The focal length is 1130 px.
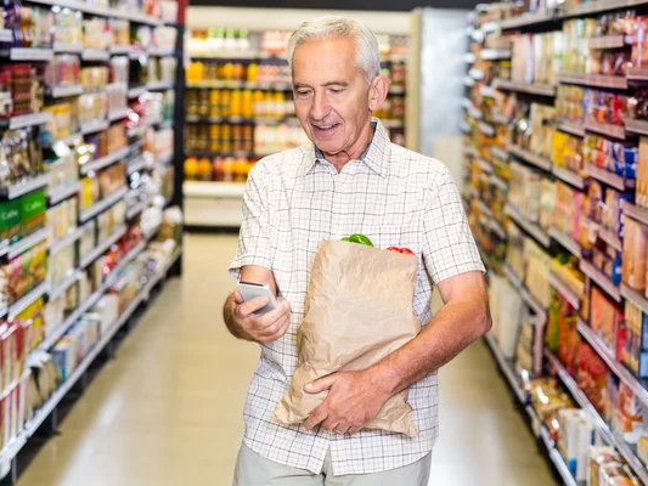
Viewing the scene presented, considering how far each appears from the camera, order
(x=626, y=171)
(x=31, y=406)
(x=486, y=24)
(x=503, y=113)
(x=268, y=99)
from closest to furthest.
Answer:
(x=626, y=171)
(x=31, y=406)
(x=503, y=113)
(x=486, y=24)
(x=268, y=99)

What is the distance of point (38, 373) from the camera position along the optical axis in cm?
554

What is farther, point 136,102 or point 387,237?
point 136,102

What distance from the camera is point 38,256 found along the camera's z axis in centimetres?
545

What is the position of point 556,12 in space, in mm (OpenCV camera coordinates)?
(1243, -1234, 6046)

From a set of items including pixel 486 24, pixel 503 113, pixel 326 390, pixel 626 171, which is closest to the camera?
pixel 326 390

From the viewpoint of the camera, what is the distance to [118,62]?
304 inches

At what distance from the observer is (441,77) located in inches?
485

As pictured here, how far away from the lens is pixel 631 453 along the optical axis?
4.18 m

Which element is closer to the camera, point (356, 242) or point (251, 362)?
point (356, 242)

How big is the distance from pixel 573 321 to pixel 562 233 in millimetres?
455

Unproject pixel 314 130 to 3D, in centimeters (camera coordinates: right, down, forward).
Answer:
(-2, -24, 238)

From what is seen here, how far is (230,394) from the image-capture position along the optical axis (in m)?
6.66

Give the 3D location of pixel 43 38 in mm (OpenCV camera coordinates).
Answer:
(-1355, -989, 5484)

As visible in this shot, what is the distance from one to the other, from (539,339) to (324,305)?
4.10 metres

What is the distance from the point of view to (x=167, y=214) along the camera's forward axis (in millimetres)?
10160

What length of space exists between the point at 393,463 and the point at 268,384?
0.32m

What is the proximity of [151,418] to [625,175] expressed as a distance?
3.01m

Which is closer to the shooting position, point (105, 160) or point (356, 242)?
point (356, 242)

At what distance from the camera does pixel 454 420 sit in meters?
6.24

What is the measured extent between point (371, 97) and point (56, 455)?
367 cm

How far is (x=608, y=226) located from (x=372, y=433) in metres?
2.59

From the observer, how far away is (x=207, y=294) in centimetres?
962
